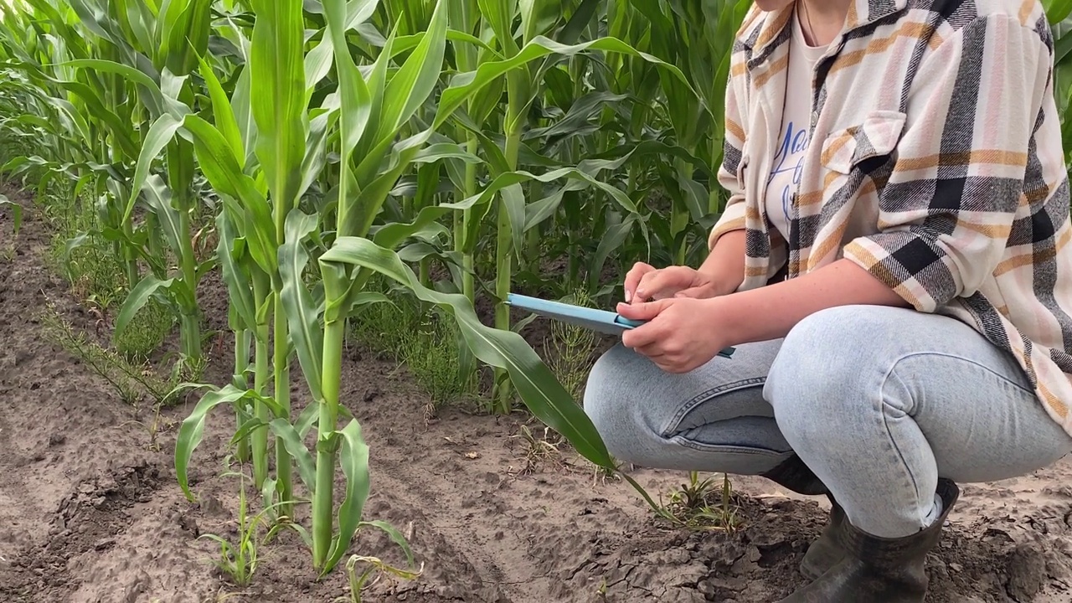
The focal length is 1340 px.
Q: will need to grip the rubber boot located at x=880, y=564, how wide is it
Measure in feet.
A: 0.4
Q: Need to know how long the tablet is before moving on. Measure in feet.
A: 0.8
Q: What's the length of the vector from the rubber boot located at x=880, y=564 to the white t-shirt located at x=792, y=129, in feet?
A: 1.7
